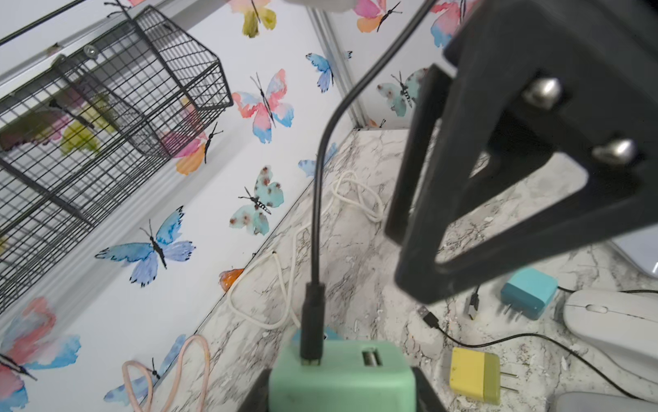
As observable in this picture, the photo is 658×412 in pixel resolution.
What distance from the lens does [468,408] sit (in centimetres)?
27.2

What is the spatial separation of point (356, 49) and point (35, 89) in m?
0.586

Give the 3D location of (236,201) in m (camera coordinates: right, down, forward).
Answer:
(-0.191, -0.008, 0.577)

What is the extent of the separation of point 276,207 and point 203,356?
12.47 inches

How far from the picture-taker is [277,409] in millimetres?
64

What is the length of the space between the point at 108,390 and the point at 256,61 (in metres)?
0.611

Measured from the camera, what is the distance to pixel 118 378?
1.497 feet

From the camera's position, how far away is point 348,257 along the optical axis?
47.3cm

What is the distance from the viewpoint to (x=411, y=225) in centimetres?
7.7

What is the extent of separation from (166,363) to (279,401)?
0.556 meters

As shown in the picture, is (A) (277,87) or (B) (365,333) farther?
(A) (277,87)

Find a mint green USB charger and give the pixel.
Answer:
(340, 402)

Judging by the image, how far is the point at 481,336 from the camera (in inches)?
12.22

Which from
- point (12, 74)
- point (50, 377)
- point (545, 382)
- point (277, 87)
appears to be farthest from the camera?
point (277, 87)

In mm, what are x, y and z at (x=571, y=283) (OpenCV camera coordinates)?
(281, 84, 310)

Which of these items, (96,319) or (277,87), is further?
(277,87)

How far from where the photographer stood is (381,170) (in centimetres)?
59.6

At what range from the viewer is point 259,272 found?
545mm
